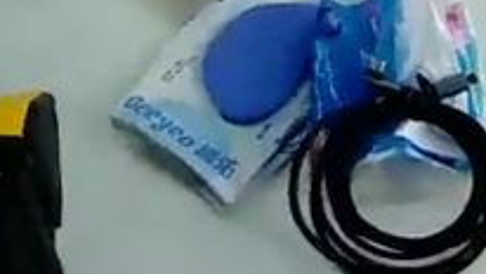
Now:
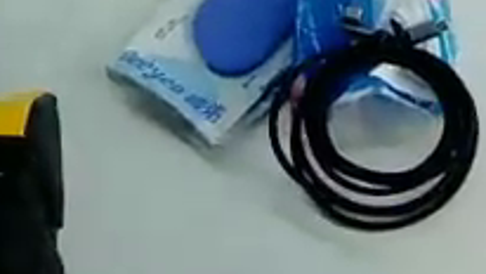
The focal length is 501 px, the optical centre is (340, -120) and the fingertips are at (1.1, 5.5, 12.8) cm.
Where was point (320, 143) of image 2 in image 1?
[341, 206]
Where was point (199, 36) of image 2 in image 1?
[209, 79]
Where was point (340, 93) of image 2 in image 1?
[364, 154]
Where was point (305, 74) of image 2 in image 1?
[325, 129]
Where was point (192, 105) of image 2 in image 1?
[203, 158]
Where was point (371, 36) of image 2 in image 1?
[397, 92]
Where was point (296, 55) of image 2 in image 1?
[313, 102]
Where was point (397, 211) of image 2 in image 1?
[421, 272]
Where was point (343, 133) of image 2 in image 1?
[365, 191]
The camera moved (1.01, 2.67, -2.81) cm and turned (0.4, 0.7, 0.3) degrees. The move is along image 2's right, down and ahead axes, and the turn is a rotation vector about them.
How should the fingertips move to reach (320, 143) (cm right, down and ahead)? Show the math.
In image 1: (341, 206)
Lens distortion: too large to triangulate
Estimated depth ≈ 25.1 cm
Right of the camera ≈ -1.1 cm
Down from the camera ≈ 14.6 cm
From the fingertips = (right, down, depth) - fingertips = (-1.1, 14.6, 25.1) - (1.1, 5.5, 12.8) = (-2.2, 9.1, 12.3) cm
Is that point where the fingertips would close? no
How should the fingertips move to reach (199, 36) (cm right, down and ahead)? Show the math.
In image 1: (209, 79)
Lens distortion: too large to triangulate
Estimated depth ≈ 34.7 cm
Right of the camera ≈ -10.4 cm
Down from the camera ≈ 11.5 cm
From the fingertips = (right, down, depth) - fingertips = (-10.4, 11.5, 34.7) - (1.1, 5.5, 12.8) = (-11.5, 6.0, 21.9) cm
Is that point where the fingertips would close? no
